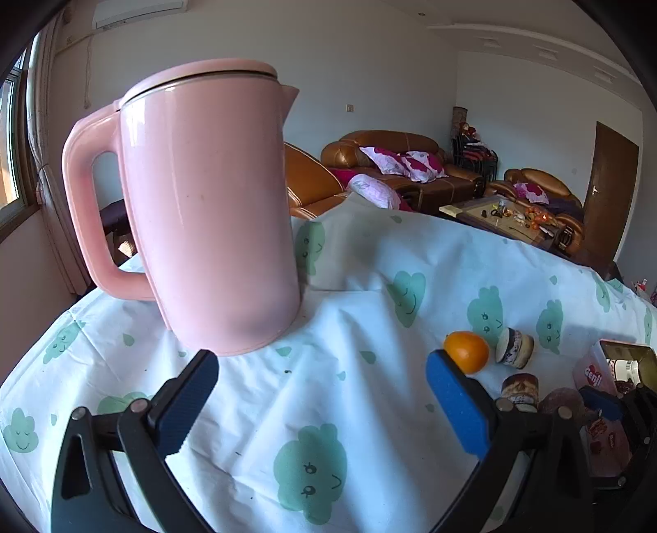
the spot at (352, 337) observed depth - 18.3 cm
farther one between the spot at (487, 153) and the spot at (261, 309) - the spot at (487, 153)
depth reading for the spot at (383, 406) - 14.5 cm
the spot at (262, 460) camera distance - 12.0 cm
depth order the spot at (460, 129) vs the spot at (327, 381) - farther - the spot at (460, 129)
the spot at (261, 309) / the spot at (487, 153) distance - 425.4 cm
